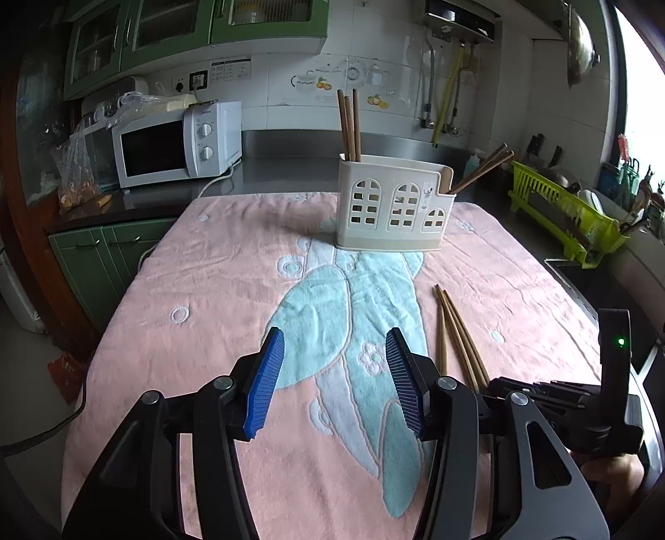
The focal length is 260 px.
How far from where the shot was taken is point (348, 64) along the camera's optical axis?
2.726ft

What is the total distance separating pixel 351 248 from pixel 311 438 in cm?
29.8

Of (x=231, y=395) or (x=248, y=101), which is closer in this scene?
(x=231, y=395)

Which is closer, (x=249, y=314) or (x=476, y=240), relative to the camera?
(x=249, y=314)

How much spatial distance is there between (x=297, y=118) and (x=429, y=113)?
0.605m

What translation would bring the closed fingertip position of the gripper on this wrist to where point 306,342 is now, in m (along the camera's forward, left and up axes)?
(0.134, 0.030, -0.044)

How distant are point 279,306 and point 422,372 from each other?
0.237 metres

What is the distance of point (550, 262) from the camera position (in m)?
0.499

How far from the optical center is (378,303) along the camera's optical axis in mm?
321

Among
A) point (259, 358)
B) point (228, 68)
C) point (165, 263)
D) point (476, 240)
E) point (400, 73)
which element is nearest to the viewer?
point (259, 358)

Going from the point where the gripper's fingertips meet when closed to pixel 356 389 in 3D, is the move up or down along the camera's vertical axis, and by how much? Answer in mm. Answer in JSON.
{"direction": "down", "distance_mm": 81}

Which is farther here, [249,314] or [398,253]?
[398,253]

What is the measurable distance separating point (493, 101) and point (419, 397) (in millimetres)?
1309

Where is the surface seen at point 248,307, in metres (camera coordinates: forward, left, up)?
(0.295, 0.105, -0.047)

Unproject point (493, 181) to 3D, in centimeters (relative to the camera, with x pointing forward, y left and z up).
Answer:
(94.8, -71.5, 39.4)

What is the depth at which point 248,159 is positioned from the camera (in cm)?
96.6

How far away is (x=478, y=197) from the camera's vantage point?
0.840 metres

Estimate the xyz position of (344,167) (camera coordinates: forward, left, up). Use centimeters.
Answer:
(34.1, -1.3, 14.2)

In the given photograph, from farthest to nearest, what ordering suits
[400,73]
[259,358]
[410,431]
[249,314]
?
1. [400,73]
2. [249,314]
3. [410,431]
4. [259,358]

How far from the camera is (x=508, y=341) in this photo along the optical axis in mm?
276

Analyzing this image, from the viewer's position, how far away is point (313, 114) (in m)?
0.958

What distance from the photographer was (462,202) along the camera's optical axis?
67.2 centimetres

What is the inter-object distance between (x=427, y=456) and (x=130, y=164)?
106.6 cm

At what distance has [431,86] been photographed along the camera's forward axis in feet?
2.947

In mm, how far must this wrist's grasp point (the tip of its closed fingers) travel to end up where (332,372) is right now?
127

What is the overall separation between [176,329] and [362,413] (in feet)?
0.731

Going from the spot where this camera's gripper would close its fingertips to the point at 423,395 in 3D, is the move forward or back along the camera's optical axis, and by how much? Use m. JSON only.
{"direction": "back", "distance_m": 0.056}
